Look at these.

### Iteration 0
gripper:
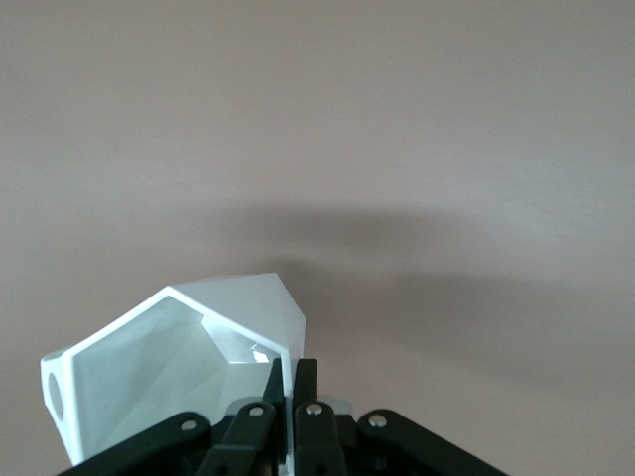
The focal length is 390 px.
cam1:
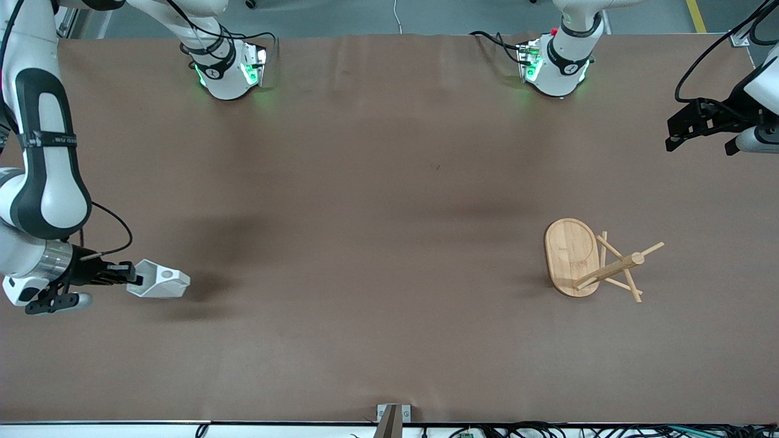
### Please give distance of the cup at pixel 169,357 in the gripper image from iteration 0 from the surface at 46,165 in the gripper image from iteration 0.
33.4 centimetres


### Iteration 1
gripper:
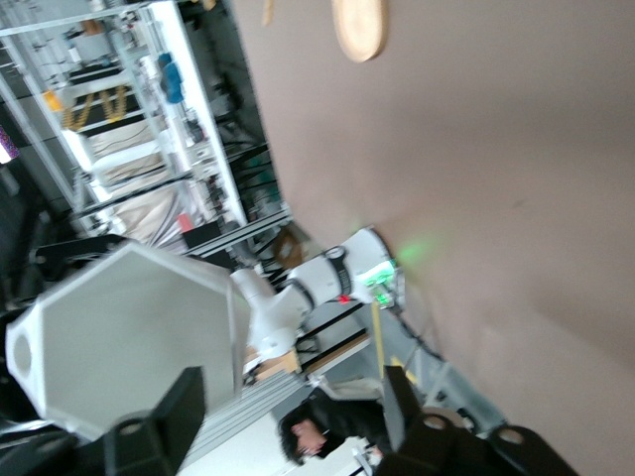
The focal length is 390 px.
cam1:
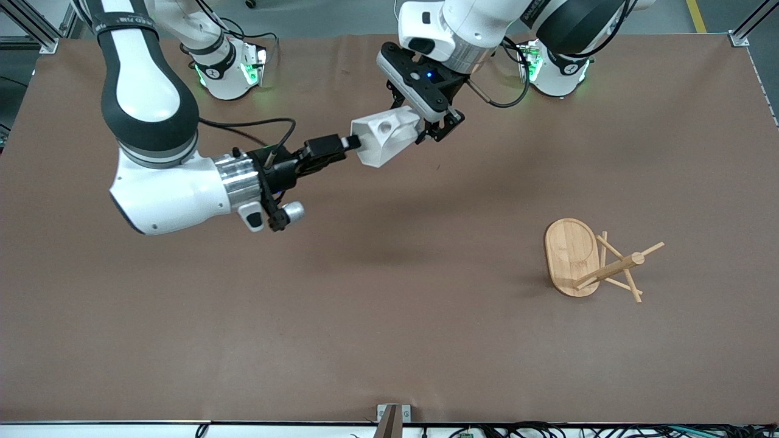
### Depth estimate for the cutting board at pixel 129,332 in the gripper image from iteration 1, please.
18.7 centimetres

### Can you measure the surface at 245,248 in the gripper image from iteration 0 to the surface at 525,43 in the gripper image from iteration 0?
27.0 centimetres

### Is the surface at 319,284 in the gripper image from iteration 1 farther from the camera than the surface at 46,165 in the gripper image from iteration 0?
yes

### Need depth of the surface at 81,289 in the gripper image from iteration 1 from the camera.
18.2 centimetres

